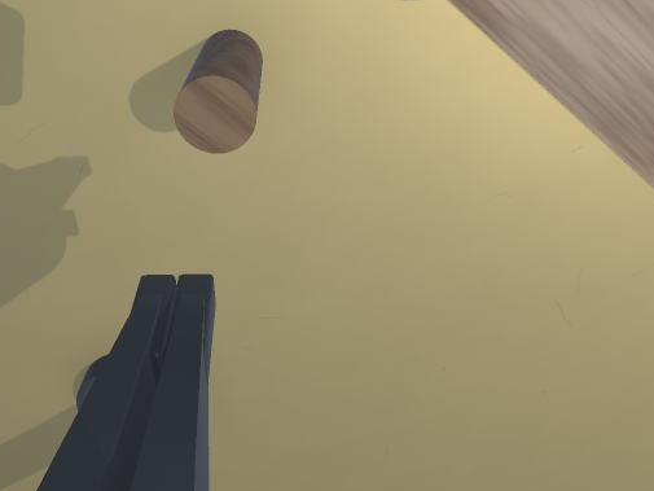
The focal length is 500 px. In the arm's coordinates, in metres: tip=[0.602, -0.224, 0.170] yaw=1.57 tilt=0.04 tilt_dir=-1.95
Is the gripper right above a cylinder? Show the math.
Cylinder: at (220, 93)
Going straight down, the gripper lands at: (221, 125)
Error right in the image ≈ 0.001 m
Error up in the image ≈ 0.013 m
Image right, in the arm's axes = (cos(yaw), sin(yaw)) = (cos(1.57), sin(1.57)) = (0.001, 1.000)
Image up, in the arm's axes = (-sin(yaw), cos(yaw)) = (-1.000, 0.001)
Move = error right · image right + error up · image up = 0.001 · (0.001, 1.000) + 0.013 · (-1.000, 0.001) = (-0.013, 0.001) m
Target = tip + move = (0.602, -0.224) + (-0.013, 0.001) = (0.589, -0.223) m
Length of the move = √((-0.013)² + 0.001²) = 0.013 m
Lined up (within 0.02 m)? 0.013 < 0.02, so yes
